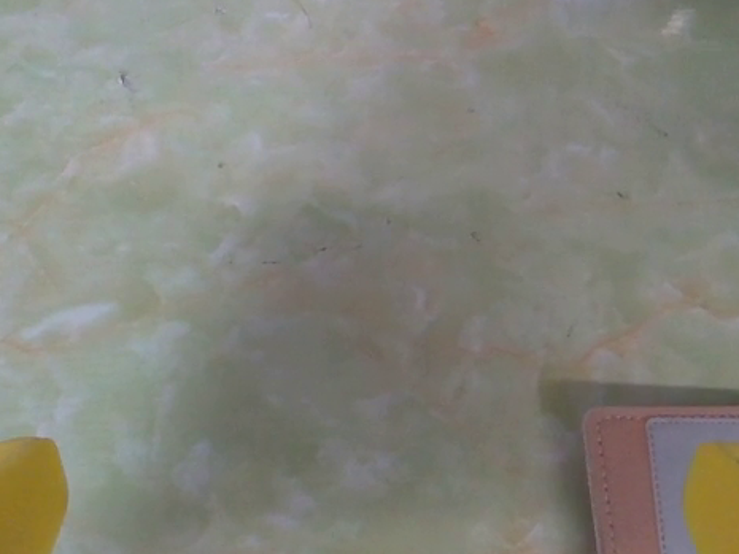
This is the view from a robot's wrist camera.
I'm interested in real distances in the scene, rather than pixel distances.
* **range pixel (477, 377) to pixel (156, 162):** 130 mm
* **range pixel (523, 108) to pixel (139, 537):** 186 mm
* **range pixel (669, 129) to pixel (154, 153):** 183 mm
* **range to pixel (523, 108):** 222 mm
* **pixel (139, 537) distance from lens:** 180 mm
